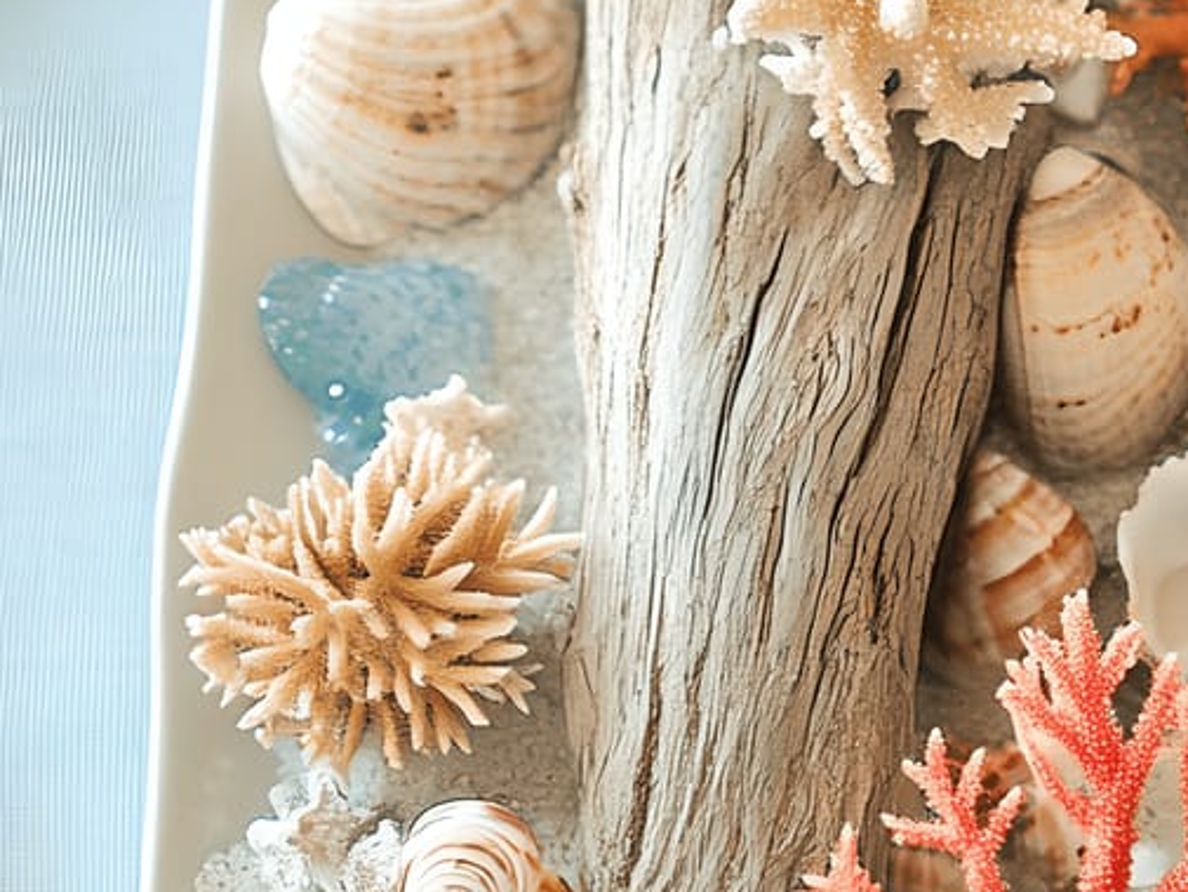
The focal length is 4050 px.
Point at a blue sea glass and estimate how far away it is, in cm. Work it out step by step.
Location: (370, 342)
Edge pixels: (276, 356), (490, 323)
Apparent size = sqrt((490 - 276)**2 + (356 - 323)**2) = 217 px
Real size ~ 4.1 cm
Depth = focal length * real size / apparent size = 4050 * 4.1 / 217 = 76.5 cm
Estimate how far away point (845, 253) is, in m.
0.72
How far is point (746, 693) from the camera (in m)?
0.70
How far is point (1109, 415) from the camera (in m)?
0.74
